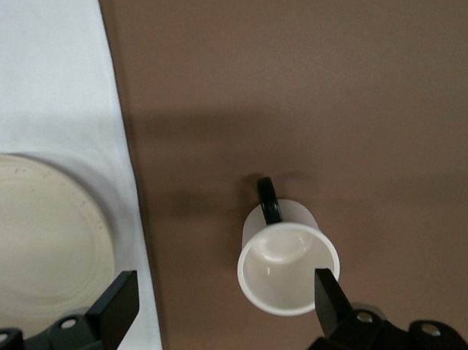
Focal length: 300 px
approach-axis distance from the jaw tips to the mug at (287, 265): 7.3 inches.
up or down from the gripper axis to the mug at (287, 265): Down.
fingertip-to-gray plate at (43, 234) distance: 11.7 inches.
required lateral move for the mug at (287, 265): Right.
